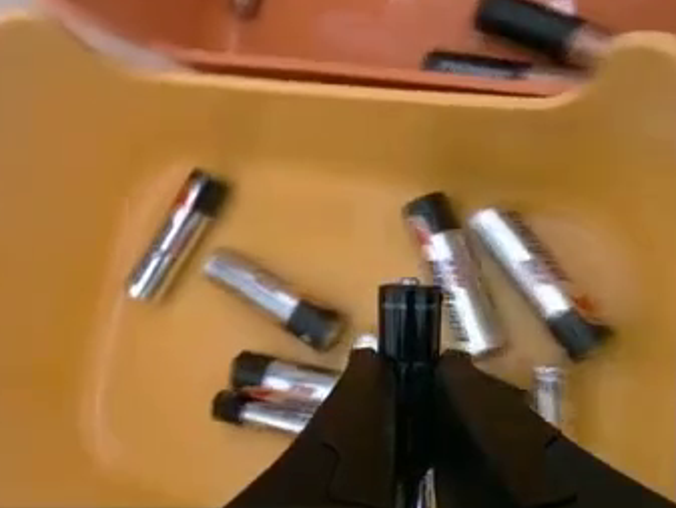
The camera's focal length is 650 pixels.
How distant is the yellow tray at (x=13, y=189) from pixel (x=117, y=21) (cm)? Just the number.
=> 6.4
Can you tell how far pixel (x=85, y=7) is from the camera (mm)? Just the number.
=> 183
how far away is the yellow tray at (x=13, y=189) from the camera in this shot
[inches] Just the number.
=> 8.3
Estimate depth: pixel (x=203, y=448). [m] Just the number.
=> 0.215
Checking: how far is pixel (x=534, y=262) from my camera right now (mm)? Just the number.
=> 182
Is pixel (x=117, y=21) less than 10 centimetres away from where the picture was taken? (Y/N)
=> N
